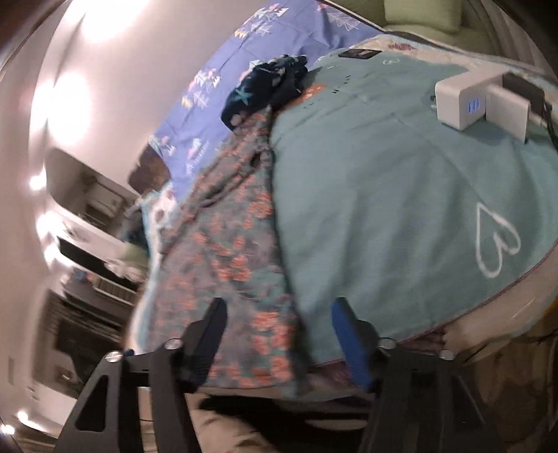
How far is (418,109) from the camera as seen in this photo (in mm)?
168

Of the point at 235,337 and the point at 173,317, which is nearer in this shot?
the point at 235,337

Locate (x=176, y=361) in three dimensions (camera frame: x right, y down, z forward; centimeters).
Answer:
(-3.9, 4.9, 6.3)

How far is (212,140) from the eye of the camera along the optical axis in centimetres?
100.9

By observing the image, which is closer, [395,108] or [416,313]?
[416,313]

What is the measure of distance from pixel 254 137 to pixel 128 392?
380 millimetres

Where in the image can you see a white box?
(464, 99)

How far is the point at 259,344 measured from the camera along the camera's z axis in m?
0.155

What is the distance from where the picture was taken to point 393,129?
6.73 inches

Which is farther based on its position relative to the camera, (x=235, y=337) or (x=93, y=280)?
(x=93, y=280)

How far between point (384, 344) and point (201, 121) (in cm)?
139.0

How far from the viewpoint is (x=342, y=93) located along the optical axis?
0.908 ft

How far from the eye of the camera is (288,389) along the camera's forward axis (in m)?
0.117

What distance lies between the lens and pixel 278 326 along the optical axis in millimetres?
149

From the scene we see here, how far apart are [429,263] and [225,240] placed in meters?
0.222

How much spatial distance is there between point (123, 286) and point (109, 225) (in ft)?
3.979

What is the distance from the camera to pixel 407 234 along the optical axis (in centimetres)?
11.9

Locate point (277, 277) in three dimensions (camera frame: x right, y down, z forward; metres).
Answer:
(-0.001, 0.041, 0.173)

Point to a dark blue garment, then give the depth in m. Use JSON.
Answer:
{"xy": [267, 86], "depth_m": 0.388}
